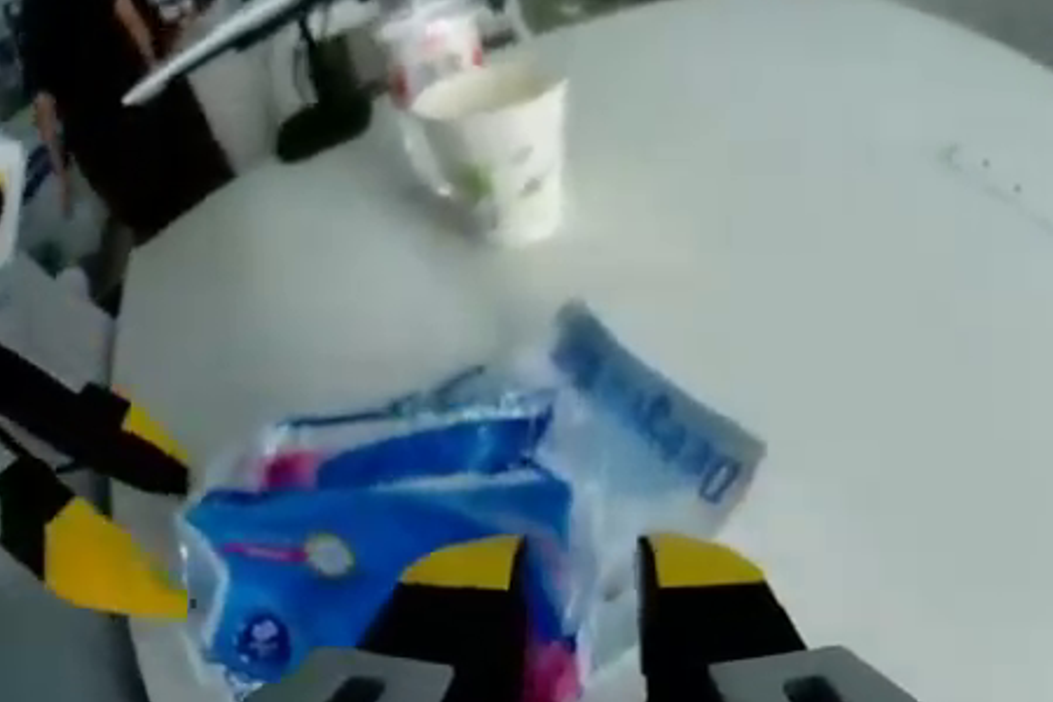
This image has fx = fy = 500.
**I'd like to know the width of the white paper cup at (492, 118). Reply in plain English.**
The estimated width of the white paper cup at (492, 118) is 63 mm.

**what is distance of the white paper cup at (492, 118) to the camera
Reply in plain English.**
The white paper cup at (492, 118) is at a depth of 198 mm.

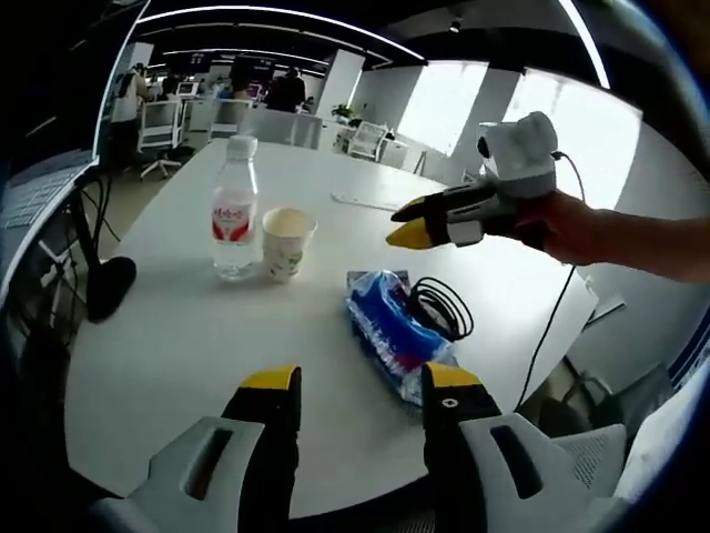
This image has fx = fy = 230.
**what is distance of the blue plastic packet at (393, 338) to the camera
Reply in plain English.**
The blue plastic packet at (393, 338) is at a depth of 255 mm.

